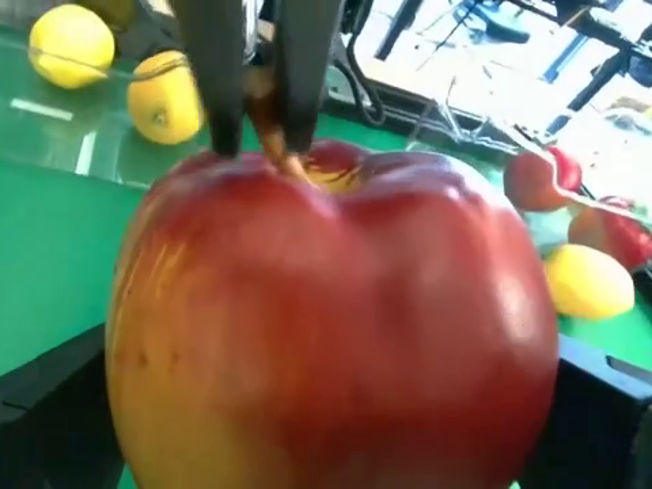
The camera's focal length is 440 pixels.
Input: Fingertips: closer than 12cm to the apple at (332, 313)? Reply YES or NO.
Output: YES.
